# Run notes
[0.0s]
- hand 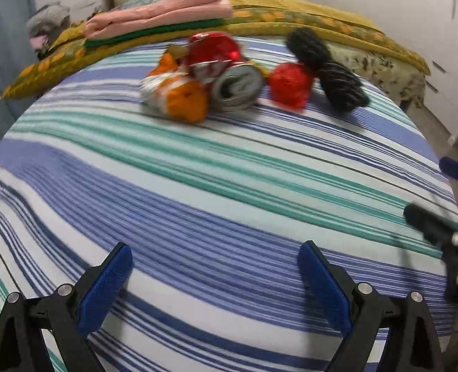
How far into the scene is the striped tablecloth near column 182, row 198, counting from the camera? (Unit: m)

0.139 m

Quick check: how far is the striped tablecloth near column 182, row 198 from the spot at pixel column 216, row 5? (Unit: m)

0.466 m

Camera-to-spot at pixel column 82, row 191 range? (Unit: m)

0.139 m

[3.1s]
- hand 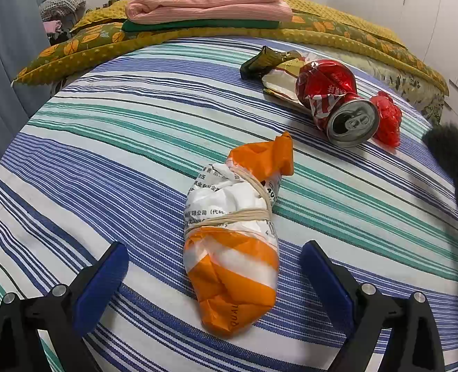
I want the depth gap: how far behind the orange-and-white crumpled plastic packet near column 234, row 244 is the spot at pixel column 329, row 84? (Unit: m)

0.057 m

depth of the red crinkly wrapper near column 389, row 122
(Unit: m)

0.169 m

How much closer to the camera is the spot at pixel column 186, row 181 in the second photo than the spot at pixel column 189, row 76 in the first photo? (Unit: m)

0.033 m

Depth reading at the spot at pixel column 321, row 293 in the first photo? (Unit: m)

0.083 m

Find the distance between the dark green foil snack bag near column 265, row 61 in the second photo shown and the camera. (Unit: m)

0.207 m

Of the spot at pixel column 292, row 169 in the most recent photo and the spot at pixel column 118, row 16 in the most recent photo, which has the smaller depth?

the spot at pixel column 292, row 169 in the most recent photo

